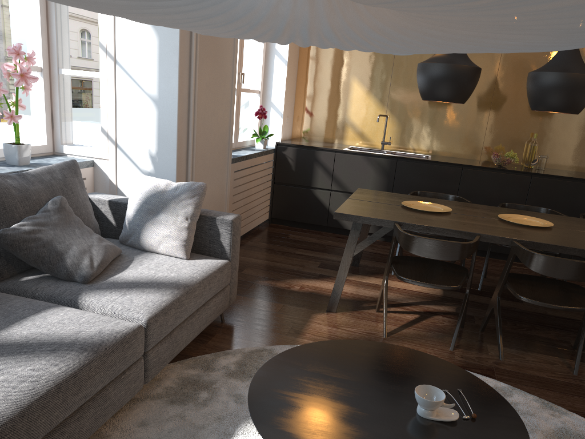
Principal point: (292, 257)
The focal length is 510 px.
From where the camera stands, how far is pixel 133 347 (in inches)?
79.3

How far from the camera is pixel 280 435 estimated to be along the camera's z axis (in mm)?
1373

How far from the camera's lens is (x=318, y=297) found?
11.9 feet

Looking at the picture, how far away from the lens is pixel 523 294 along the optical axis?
2.91m

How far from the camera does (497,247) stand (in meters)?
5.00

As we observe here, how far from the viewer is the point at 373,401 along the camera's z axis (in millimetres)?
1572

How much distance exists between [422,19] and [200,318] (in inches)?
86.6

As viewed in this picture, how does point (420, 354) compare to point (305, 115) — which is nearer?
point (420, 354)

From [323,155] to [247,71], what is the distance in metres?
13.5

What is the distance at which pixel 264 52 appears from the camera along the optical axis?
5.27m

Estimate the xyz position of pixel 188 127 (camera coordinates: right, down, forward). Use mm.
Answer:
(-703, -875, 3408)

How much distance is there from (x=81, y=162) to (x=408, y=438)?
2.86m

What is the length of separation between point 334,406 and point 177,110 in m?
2.37

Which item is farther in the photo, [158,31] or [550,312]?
[550,312]

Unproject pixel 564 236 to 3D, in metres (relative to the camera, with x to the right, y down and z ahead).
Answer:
(1.70, -0.13, 3.15)

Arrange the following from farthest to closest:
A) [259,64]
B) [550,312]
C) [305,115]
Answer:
1. [259,64]
2. [305,115]
3. [550,312]

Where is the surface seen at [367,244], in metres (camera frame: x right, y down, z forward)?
(0.49, -0.08, 3.28)

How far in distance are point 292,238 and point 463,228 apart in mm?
2259

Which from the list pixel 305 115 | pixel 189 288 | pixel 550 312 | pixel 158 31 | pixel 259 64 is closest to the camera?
pixel 189 288

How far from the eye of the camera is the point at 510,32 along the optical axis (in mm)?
622

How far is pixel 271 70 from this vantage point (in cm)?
535

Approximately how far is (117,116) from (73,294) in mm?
1579

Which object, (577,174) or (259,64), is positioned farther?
(259,64)
